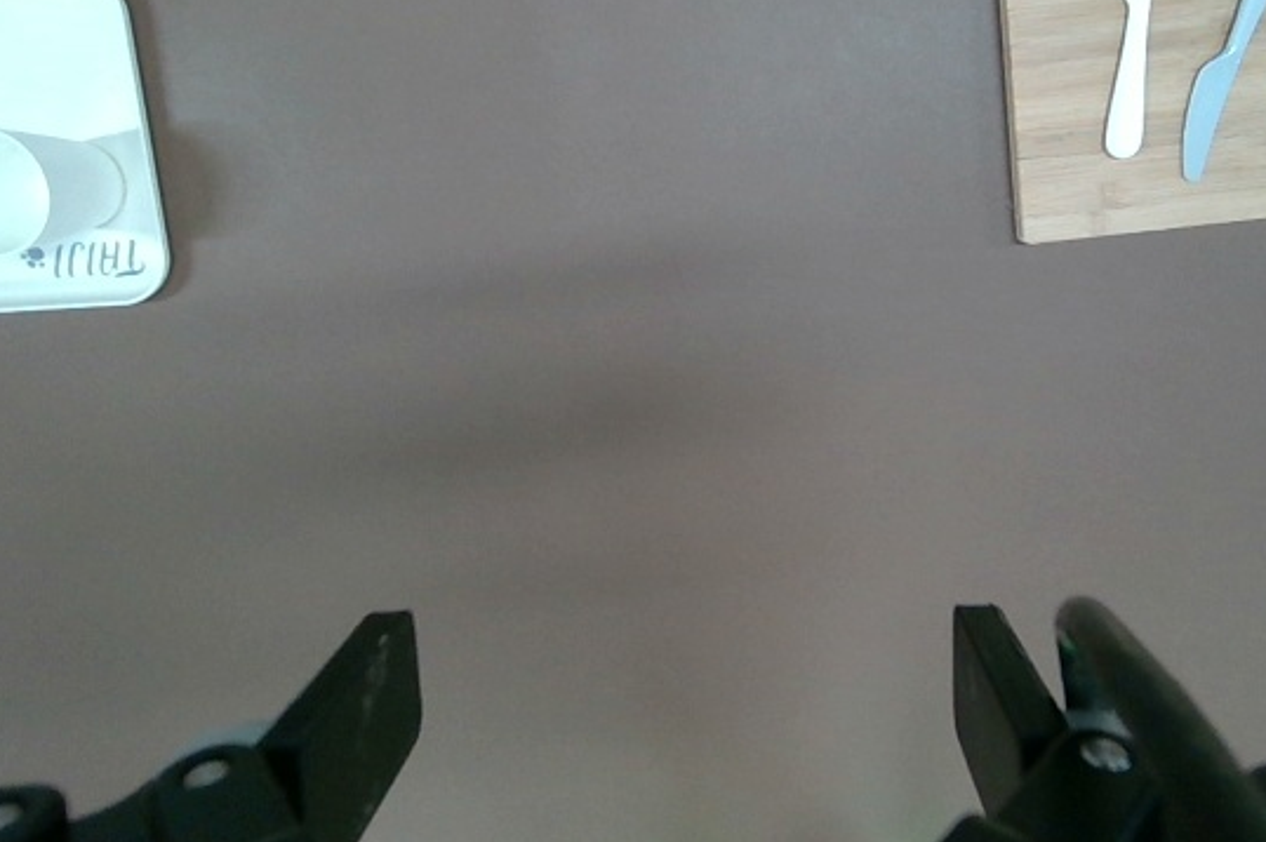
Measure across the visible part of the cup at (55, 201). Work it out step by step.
Real span ≈ 6.3 cm
Endpoints: (55, 137), (55, 241)
Span in pixels = 241 - 137 = 104 px
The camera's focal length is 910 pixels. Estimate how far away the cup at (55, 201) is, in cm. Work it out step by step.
Depth = focal length · real span / span in pixels = 910 · 6.3 / 104 = 55.1 cm
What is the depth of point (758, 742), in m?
0.66
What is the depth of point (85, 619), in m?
0.65
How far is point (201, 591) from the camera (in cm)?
64.7
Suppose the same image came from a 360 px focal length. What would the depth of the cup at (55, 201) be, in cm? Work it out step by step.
Depth = focal length · real span / span in pixels = 360 · 6.3 / 104 = 21.8 cm
